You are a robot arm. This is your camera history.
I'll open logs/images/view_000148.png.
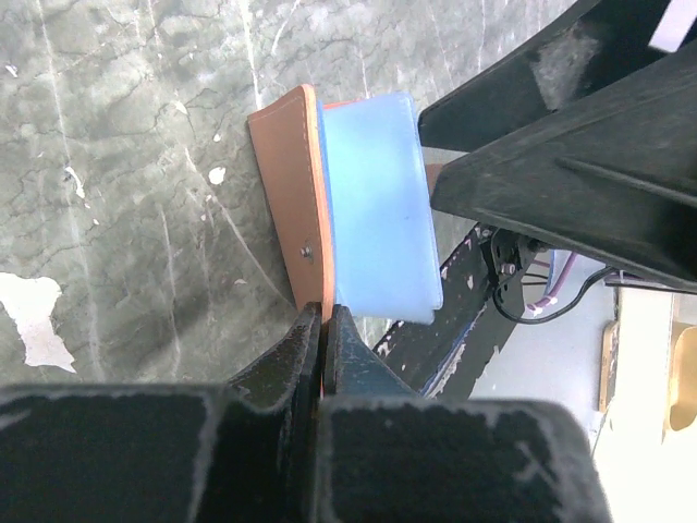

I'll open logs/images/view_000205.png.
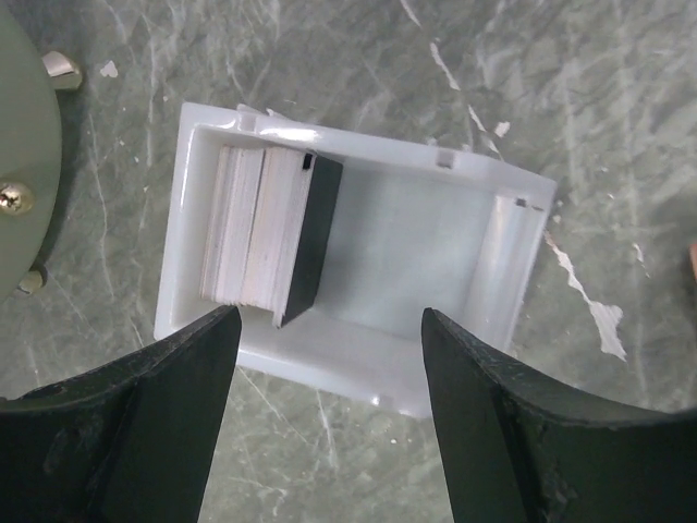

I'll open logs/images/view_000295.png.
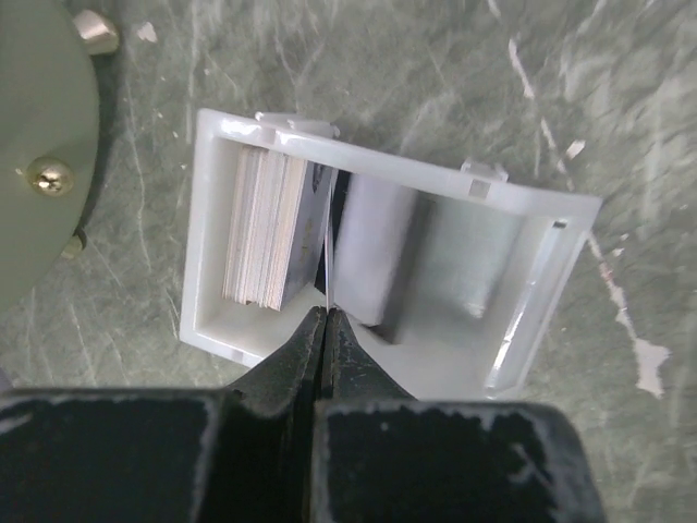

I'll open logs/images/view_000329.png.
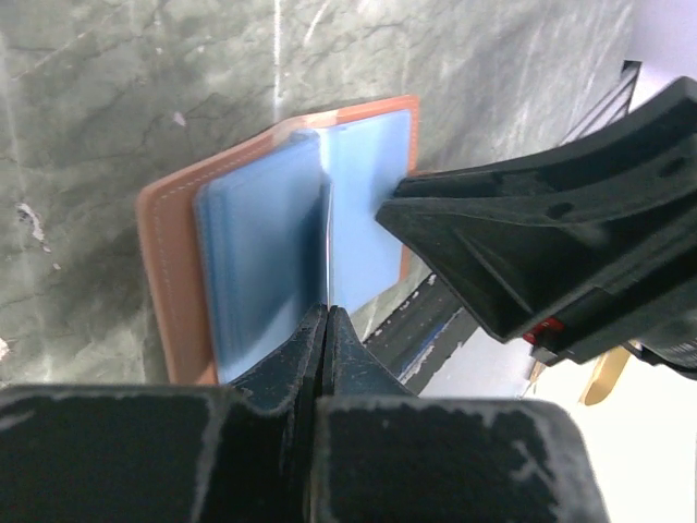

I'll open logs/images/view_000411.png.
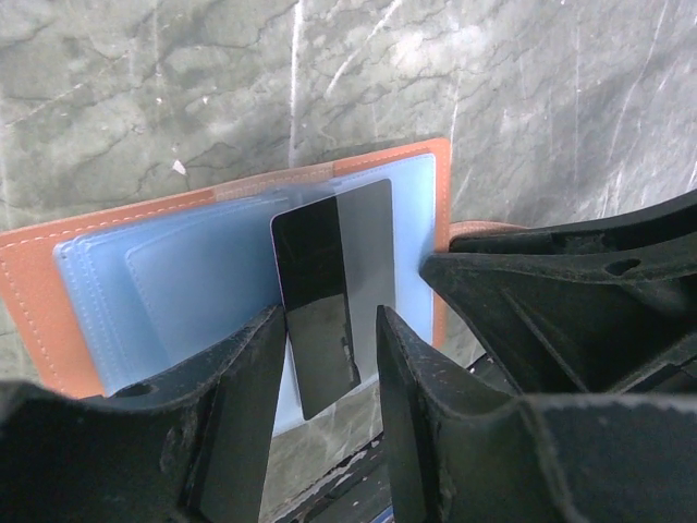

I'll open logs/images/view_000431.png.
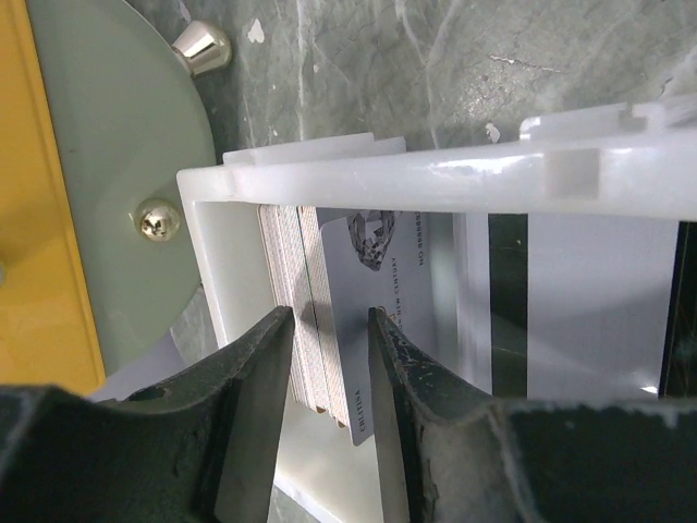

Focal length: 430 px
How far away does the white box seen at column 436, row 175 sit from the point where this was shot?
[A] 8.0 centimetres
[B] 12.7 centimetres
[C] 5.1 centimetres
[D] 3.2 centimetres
A
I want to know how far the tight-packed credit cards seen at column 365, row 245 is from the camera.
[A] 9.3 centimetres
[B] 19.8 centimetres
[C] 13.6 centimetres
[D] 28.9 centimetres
C
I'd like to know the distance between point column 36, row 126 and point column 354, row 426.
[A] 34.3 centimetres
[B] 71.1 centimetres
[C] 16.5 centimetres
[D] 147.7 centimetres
C
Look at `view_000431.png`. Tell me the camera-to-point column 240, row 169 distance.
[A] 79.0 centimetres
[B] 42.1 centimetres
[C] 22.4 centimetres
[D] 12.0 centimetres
D
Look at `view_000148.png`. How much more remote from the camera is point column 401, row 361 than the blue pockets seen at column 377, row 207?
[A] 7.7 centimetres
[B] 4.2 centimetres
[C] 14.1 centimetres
C
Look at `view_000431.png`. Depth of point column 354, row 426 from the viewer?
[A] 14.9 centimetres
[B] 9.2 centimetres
A
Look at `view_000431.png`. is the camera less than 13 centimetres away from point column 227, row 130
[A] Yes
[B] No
B
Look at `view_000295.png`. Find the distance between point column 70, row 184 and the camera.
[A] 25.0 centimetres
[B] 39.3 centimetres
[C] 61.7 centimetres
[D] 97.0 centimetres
A
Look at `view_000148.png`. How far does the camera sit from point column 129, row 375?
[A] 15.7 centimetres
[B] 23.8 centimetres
A
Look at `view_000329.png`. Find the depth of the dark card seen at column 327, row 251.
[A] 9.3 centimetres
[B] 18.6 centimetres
B
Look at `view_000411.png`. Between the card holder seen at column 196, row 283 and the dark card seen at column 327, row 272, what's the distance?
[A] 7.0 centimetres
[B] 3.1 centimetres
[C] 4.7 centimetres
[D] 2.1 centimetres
C
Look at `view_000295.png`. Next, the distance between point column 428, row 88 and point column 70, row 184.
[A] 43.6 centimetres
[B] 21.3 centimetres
B
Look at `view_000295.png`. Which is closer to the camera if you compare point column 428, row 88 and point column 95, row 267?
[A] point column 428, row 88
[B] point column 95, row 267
A
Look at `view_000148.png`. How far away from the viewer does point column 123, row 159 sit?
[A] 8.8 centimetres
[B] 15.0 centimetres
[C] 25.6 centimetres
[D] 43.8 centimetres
B
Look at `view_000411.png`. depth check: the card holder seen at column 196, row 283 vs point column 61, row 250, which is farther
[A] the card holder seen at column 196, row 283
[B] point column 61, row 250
A
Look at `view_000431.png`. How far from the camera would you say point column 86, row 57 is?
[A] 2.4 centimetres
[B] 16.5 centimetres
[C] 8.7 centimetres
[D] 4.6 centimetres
B
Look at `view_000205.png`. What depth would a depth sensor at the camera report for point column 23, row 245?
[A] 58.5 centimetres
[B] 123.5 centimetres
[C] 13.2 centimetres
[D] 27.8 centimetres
D
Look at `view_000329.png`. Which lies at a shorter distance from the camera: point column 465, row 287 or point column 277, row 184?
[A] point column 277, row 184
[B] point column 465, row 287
A
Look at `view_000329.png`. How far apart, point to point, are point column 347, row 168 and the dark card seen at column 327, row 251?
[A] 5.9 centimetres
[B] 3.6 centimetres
B
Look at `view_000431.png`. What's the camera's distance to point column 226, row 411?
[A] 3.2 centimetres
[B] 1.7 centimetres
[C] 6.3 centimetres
C
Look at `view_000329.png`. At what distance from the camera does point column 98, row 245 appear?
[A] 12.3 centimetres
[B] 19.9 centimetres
A
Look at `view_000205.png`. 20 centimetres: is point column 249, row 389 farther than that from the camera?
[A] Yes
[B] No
A
